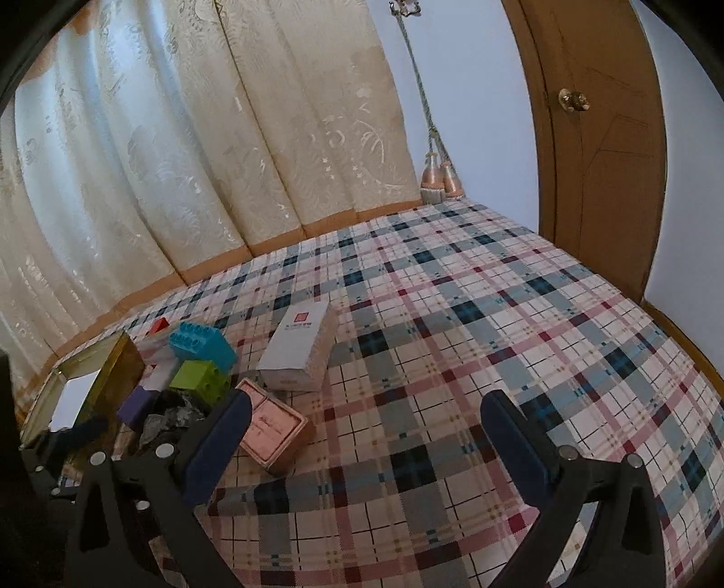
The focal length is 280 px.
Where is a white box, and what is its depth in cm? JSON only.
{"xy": [295, 360], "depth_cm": 18.6}
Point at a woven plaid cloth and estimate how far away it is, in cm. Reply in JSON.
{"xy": [453, 303], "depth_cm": 23.4}
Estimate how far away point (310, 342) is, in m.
0.20
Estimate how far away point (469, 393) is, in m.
0.16
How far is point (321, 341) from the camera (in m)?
0.21
